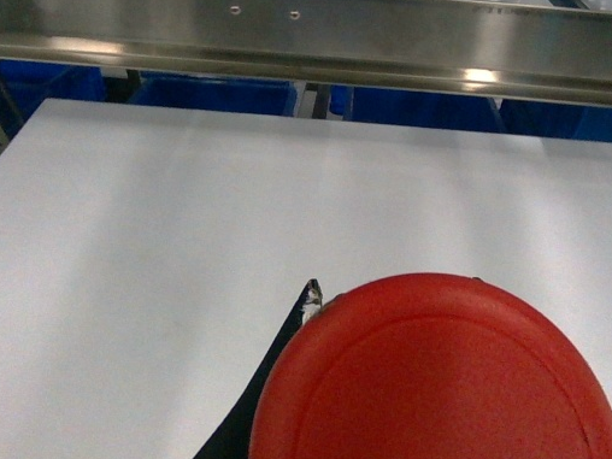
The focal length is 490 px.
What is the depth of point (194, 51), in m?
0.495
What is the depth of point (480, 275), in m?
0.457
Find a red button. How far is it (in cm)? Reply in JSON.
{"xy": [436, 394], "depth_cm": 7.1}
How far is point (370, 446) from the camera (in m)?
0.067
